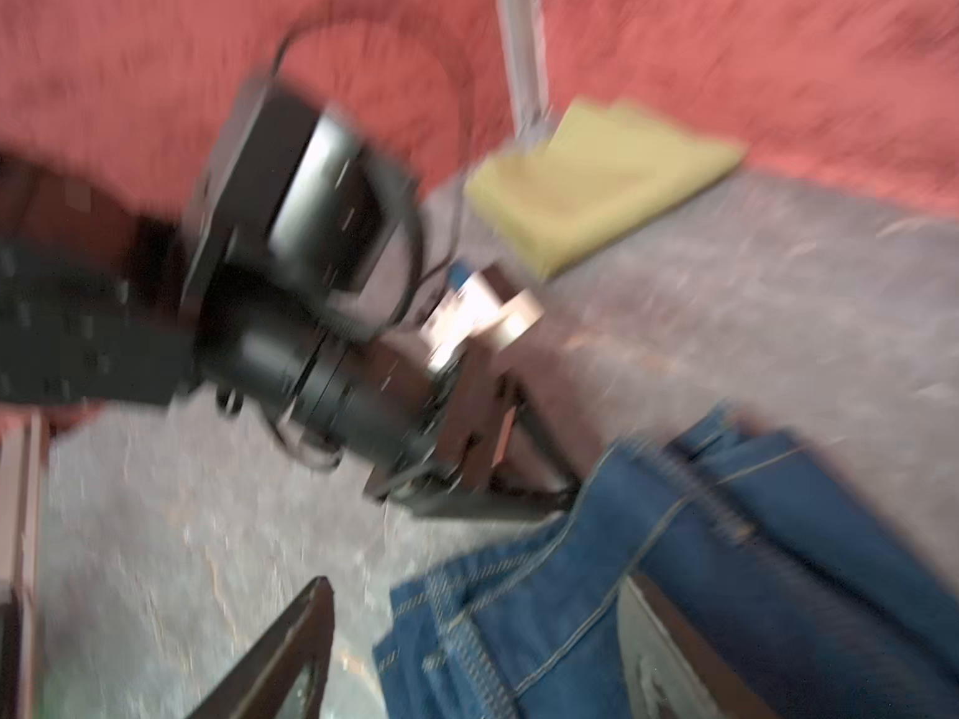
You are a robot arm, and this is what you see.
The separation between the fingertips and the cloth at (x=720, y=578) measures 15 centimeters.
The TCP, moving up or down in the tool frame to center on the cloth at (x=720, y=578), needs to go 8 centimeters down.
